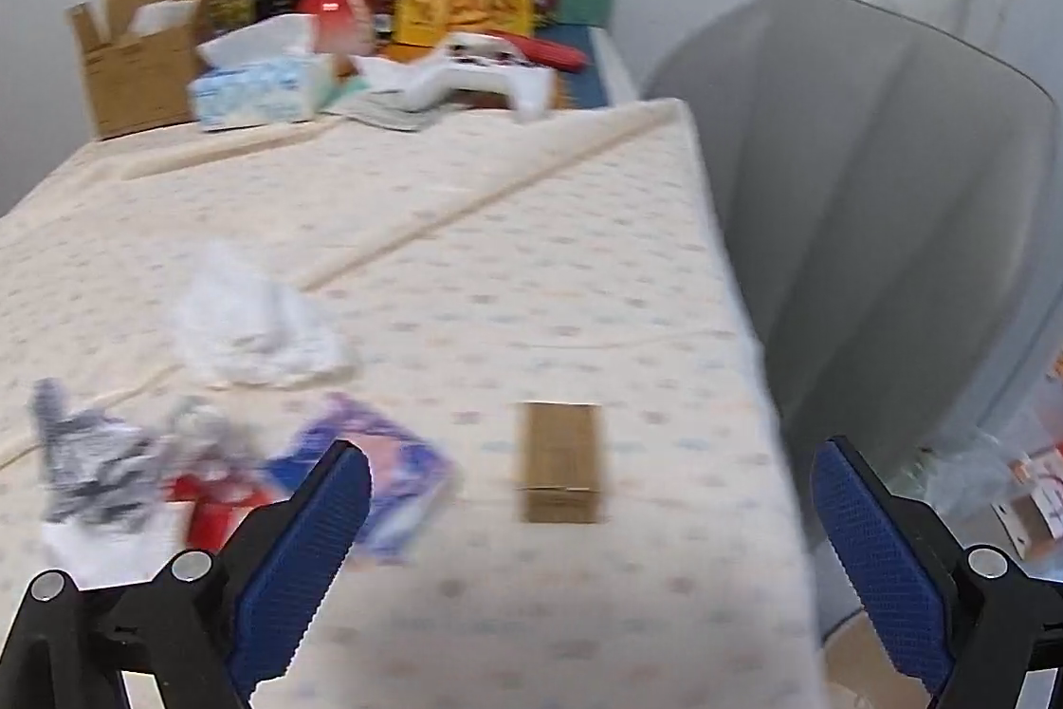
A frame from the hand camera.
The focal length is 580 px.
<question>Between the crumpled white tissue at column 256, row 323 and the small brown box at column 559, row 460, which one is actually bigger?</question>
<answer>the crumpled white tissue</answer>
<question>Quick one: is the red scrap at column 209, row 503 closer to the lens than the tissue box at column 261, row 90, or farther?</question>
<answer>closer</answer>
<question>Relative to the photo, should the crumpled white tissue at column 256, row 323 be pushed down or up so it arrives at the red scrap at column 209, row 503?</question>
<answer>down</answer>
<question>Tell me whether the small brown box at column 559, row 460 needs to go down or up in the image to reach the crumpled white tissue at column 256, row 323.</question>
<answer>up</answer>
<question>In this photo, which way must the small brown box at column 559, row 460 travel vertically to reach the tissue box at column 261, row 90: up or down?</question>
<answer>up</answer>
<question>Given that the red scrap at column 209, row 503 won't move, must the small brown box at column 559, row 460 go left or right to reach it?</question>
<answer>left</answer>
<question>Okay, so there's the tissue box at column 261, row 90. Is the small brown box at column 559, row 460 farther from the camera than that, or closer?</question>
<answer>closer</answer>
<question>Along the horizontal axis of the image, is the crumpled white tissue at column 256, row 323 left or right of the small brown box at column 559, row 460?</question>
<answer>left</answer>
